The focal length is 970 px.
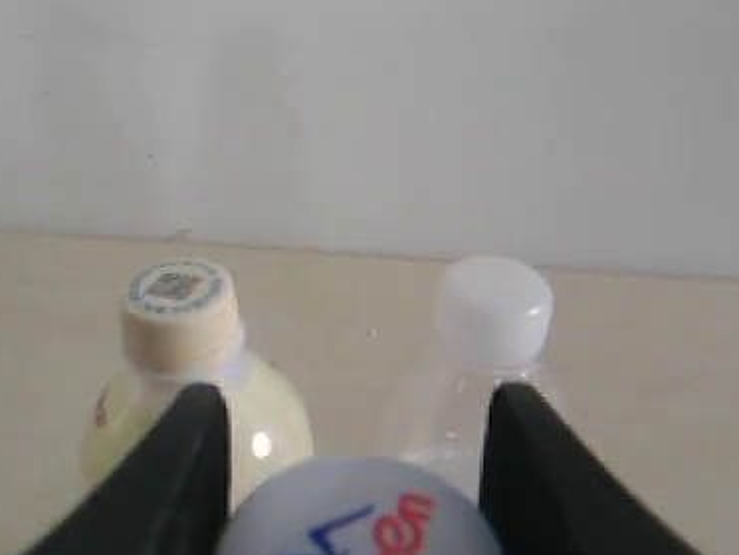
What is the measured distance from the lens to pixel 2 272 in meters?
0.636

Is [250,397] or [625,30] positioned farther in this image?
[625,30]

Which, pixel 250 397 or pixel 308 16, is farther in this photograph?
pixel 308 16

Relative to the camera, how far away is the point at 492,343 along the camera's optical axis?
0.857 feet

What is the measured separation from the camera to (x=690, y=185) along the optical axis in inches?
23.27

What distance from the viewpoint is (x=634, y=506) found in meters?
0.093

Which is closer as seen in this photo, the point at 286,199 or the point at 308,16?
the point at 308,16

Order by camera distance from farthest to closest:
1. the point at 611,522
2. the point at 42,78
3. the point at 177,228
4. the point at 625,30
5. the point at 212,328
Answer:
the point at 177,228 > the point at 42,78 > the point at 625,30 > the point at 212,328 > the point at 611,522

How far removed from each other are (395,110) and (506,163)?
0.076 m

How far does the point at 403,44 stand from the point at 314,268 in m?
0.165

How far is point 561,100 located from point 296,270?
0.667ft

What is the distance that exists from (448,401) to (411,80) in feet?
1.059

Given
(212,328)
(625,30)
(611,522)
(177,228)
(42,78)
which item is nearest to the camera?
(611,522)

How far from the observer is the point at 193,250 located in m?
0.661

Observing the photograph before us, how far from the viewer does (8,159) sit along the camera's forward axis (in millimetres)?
641

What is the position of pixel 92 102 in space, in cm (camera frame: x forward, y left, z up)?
(60.6, 17.4, 11.0)

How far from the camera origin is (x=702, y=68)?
0.544m

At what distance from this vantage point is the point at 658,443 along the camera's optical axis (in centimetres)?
51.1

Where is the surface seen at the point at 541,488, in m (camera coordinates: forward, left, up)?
(0.095, -0.016, -0.020)

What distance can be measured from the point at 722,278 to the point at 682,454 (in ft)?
0.545

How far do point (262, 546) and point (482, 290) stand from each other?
0.171 meters

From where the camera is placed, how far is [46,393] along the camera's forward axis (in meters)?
0.542

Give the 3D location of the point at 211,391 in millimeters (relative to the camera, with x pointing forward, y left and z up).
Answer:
(120, 19, -14)
